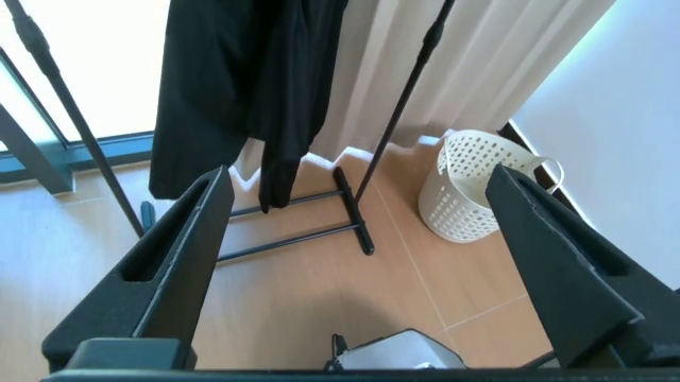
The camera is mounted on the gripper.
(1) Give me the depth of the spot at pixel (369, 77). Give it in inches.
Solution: 47.8 in.
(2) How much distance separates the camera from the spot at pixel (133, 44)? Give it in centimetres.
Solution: 107.0 cm.
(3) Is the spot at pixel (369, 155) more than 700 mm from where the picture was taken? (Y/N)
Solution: Y.
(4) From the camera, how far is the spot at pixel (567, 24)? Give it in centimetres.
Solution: 133.8 cm.
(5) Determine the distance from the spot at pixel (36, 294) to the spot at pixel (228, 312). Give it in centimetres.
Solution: 60.5 cm.
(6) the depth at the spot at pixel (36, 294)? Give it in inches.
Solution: 43.3 in.
